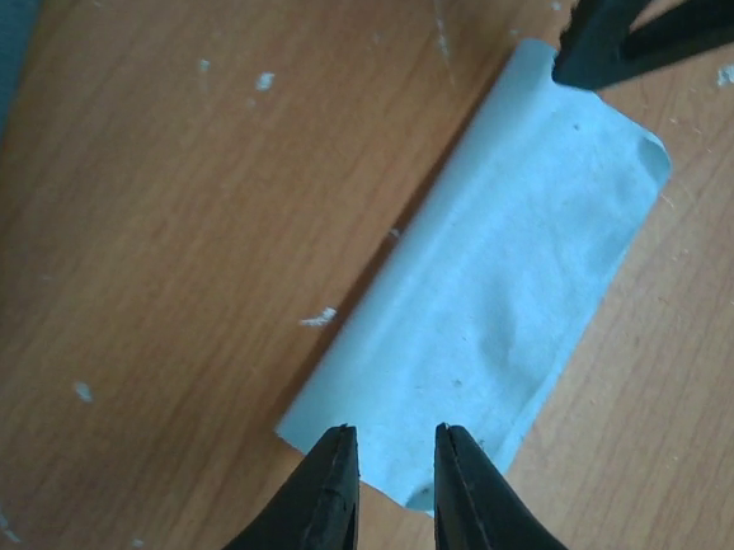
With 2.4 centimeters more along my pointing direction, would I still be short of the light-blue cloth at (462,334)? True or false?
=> True
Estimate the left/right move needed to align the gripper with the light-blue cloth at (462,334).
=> 2.0 centimeters right
